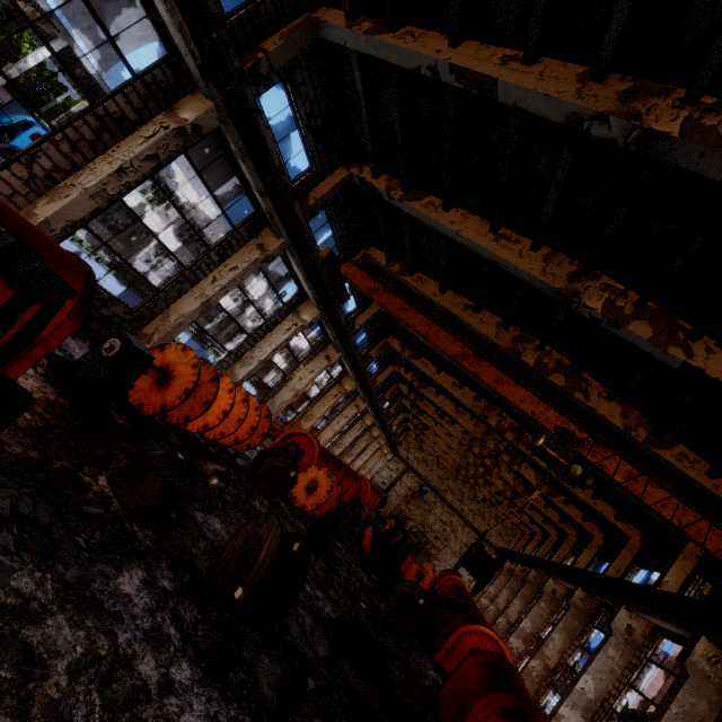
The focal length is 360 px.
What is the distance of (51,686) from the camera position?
10.3 feet

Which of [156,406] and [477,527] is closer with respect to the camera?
[156,406]

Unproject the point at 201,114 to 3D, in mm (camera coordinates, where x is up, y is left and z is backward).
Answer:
(5628, 3645, -8242)

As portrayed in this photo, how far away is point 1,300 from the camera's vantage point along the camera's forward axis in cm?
489

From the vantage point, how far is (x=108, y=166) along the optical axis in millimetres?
7992

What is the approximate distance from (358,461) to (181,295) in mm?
31583

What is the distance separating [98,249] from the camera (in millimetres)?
27219

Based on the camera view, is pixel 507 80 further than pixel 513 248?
No

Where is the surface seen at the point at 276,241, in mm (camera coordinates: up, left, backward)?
(4044, 2856, -12266)

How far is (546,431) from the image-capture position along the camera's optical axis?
1122 centimetres

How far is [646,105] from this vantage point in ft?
19.6

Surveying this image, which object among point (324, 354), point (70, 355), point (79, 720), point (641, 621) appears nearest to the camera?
point (79, 720)

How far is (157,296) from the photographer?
37.2ft

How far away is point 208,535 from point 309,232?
990 cm

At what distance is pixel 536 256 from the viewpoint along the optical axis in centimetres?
1026

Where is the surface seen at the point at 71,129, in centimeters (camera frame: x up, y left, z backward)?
(490, 612, -763)

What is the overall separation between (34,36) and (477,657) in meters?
44.4

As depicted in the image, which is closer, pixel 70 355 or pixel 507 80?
pixel 507 80

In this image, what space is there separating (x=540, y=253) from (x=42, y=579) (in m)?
12.0

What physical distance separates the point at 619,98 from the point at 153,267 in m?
45.8

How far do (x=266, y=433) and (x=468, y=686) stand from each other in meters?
9.09

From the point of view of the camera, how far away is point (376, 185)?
12570mm

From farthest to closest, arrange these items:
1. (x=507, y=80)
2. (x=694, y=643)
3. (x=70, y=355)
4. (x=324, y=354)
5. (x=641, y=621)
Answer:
(x=324, y=354)
(x=641, y=621)
(x=694, y=643)
(x=70, y=355)
(x=507, y=80)
